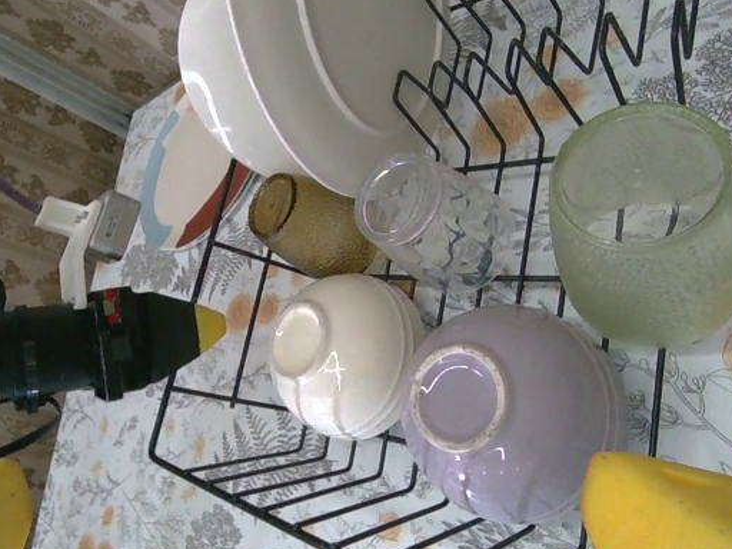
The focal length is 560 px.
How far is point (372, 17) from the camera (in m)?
0.336
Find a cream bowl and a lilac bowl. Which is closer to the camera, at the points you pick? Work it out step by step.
Cream bowl: pixel (346, 335), depth ≈ 33.9 cm
Lilac bowl: pixel (515, 399), depth ≈ 24.8 cm
Comparison: 24.8 < 33.9
Answer: lilac bowl
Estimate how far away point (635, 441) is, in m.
0.286
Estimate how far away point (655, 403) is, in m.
0.282
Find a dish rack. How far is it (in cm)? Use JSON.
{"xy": [305, 483], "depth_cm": 43.0}
